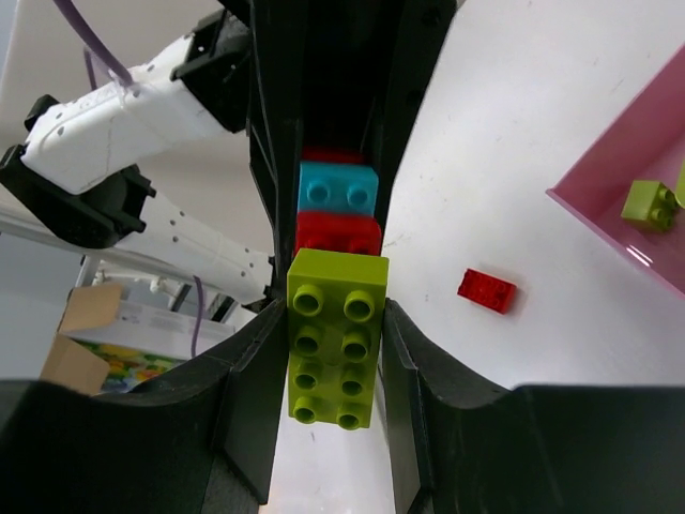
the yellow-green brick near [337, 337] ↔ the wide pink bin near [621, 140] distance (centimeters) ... 31
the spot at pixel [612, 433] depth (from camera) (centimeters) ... 3
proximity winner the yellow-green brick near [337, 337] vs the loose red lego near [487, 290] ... yellow-green brick
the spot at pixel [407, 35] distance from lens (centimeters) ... 17
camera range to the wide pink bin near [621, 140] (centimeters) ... 32
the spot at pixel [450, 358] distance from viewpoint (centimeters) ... 9
